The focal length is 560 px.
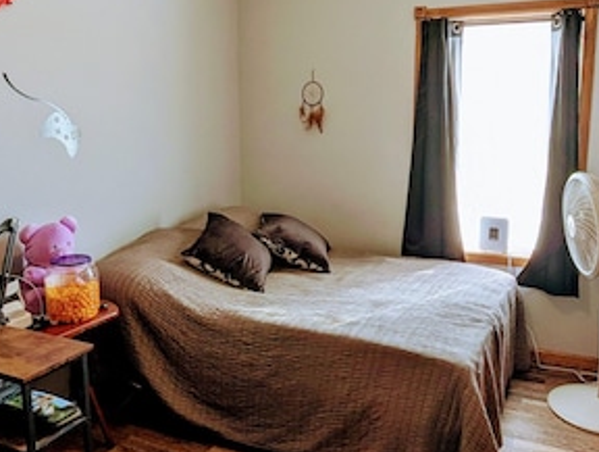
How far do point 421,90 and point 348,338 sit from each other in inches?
68.3

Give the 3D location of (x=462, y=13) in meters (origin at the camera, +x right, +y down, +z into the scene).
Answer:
(0.95, -1.23, 3.13)

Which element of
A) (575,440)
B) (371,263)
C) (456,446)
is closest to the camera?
(456,446)

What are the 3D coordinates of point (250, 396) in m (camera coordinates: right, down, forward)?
(-0.20, 0.72, 2.41)

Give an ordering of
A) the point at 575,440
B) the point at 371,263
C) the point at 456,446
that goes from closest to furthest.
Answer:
the point at 456,446 < the point at 575,440 < the point at 371,263

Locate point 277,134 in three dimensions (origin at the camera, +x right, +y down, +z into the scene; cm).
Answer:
(-13, -62, 378)

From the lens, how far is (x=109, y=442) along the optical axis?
8.29 ft

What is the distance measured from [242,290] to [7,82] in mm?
1348

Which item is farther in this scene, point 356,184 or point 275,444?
point 356,184

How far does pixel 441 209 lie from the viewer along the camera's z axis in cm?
332

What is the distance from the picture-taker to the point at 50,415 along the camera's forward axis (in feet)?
6.44

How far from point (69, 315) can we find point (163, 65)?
5.14 ft

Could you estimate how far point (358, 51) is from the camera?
3443mm

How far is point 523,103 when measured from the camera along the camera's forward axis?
3.14 m

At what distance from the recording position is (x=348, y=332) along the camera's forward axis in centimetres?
224

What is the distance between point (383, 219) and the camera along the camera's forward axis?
3.57 metres

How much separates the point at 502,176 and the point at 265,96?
163 centimetres

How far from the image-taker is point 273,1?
11.9 ft

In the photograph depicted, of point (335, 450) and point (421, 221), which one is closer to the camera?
point (335, 450)

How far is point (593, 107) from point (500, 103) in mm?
506

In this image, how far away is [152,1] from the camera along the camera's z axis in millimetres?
3031

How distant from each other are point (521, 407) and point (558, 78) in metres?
1.75
